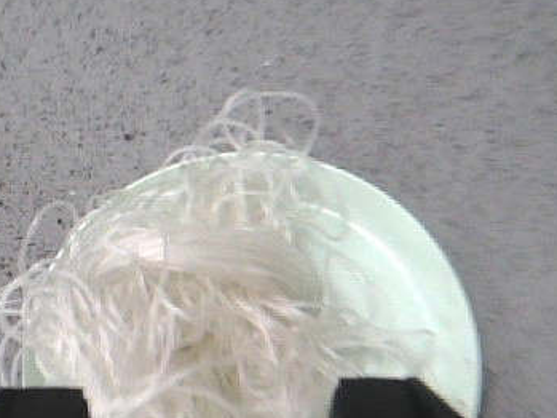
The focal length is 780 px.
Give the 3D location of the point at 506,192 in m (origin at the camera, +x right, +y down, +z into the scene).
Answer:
(0.103, -0.007, 0.374)

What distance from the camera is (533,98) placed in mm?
398

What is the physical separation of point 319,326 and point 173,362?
61 millimetres

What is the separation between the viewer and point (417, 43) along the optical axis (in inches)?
16.22

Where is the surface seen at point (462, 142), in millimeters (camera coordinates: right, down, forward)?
(86, -31, 386)

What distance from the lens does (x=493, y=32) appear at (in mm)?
416

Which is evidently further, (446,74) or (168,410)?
(446,74)

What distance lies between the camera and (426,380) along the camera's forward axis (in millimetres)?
322

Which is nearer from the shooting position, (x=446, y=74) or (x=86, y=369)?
(x=86, y=369)

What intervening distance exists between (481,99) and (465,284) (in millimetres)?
98

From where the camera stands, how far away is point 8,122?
0.390 meters

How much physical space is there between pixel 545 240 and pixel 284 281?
0.124 meters

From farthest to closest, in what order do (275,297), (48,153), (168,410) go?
(48,153) > (275,297) > (168,410)

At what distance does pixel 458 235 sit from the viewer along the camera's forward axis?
0.364 metres

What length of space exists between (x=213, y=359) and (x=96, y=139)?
15.0 cm

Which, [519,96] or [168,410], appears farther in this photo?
[519,96]

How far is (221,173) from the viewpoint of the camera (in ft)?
1.176

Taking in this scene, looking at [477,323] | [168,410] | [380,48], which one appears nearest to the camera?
[168,410]

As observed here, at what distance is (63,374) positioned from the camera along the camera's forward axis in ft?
1.008

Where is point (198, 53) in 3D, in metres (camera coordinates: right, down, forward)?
(-0.042, -0.081, 0.409)

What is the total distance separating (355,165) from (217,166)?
2.64 inches

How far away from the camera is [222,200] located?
357 mm

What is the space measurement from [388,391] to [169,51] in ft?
1.070
